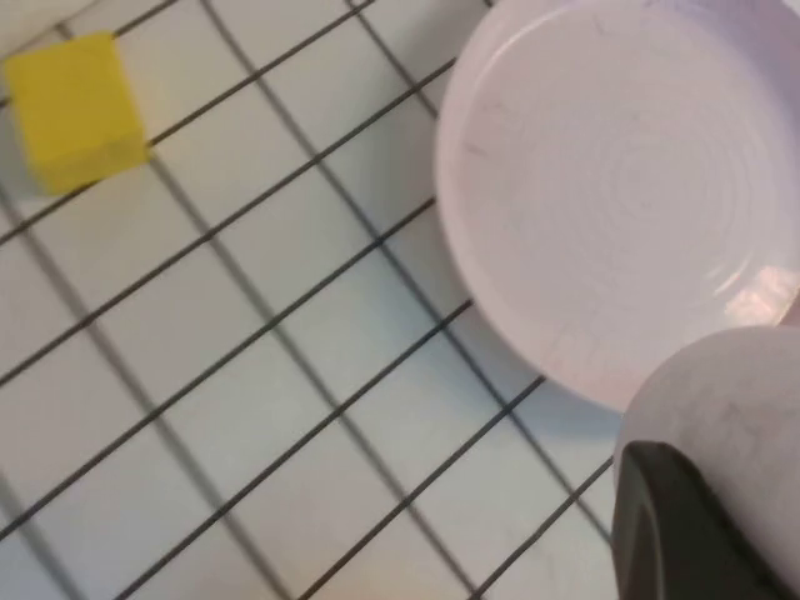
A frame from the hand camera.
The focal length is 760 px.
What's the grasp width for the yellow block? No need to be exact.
Maybe 4 centimetres.
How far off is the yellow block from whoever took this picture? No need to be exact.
29 centimetres or so.
